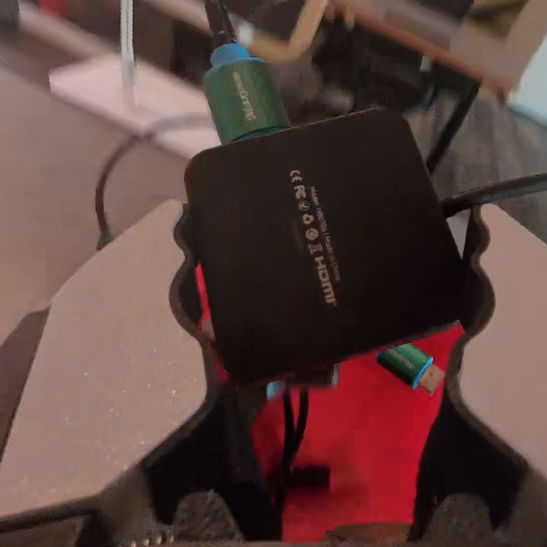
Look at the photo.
Q1. hey which is further back, the spot at pixel (467, 421) or the spot at pixel (375, 64)
a: the spot at pixel (467, 421) b: the spot at pixel (375, 64)
A1. b: the spot at pixel (375, 64)

Q2. Say the depth of the spot at pixel (232, 119).
a: 144 millimetres b: 313 millimetres c: 30 millimetres d: 66 millimetres
A2. a: 144 millimetres

Q3. camera to the spot at pixel (145, 368) distance pls
a: 82 millimetres b: 152 millimetres
A3. a: 82 millimetres

Q4. How much farther away does the spot at pixel (299, 200) sit than the spot at pixel (78, 304)?
a: 55 millimetres b: 31 millimetres
A4. b: 31 millimetres

Q5. How long would a straight line from the spot at pixel (299, 200) to the spot at pixel (375, 64) be?
a: 1847 millimetres b: 5807 millimetres c: 3964 millimetres d: 2706 millimetres
A5. a: 1847 millimetres

Q6. So how far away from us is the spot at pixel (145, 372) in this picture?
a: 81 millimetres b: 178 millimetres
A6. a: 81 millimetres

